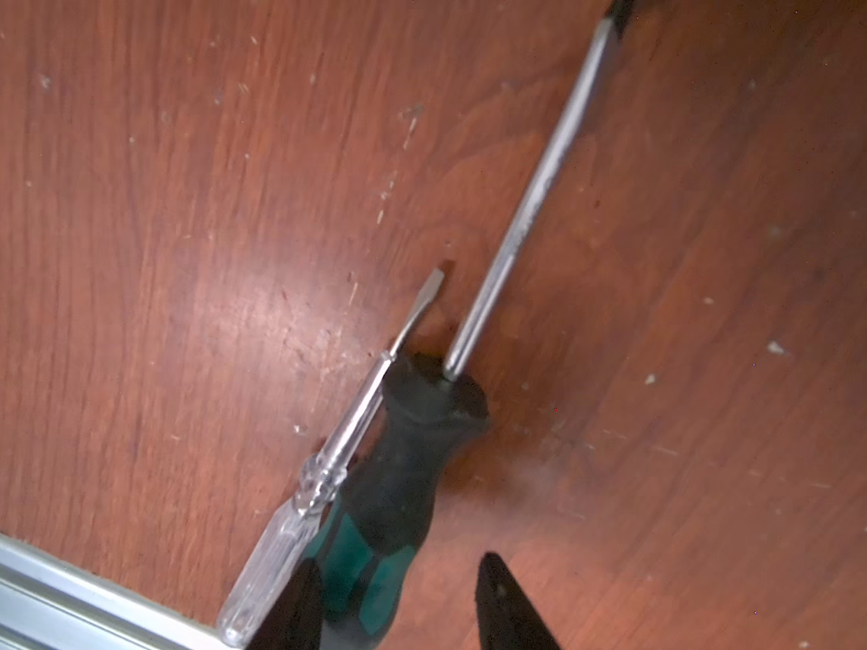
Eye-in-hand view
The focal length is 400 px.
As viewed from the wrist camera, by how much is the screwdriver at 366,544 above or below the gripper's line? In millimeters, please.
Up 7 mm
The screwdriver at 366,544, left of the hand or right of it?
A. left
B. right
A
